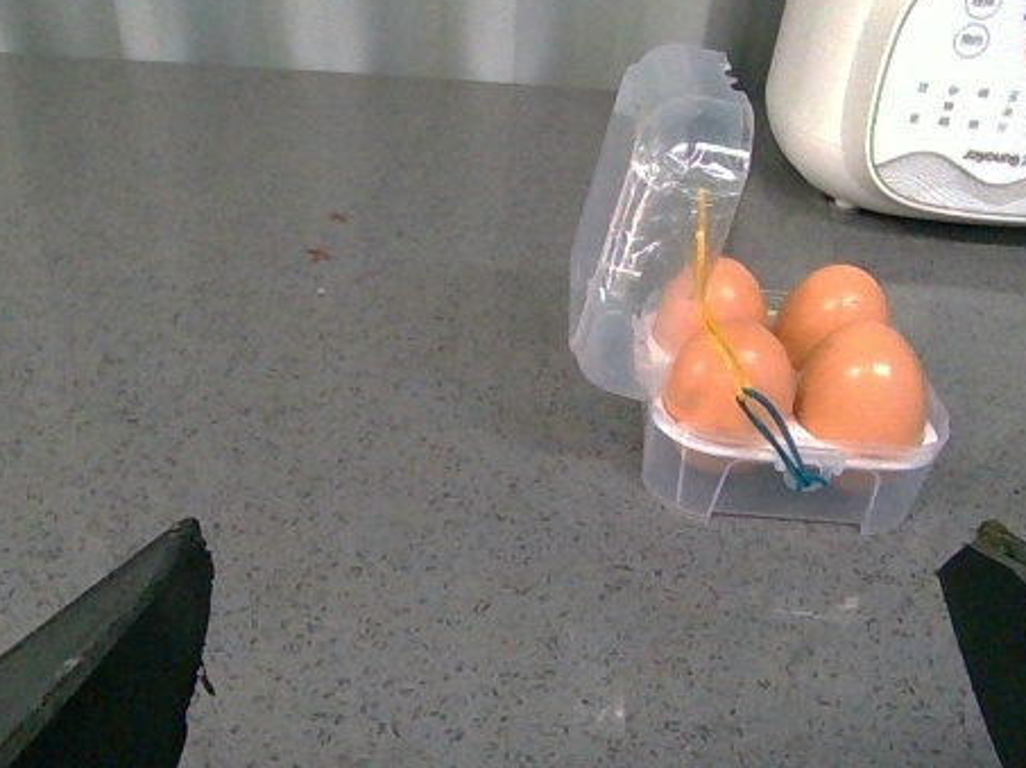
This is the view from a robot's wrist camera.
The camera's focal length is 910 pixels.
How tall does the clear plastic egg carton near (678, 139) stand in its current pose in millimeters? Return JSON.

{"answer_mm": 137}

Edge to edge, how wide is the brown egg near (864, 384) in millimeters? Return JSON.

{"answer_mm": 39}

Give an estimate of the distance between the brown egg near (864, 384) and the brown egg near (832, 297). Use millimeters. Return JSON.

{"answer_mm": 49}

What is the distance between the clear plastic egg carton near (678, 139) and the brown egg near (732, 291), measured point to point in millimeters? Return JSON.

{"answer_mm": 85}

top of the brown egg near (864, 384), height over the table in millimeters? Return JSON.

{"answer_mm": 61}

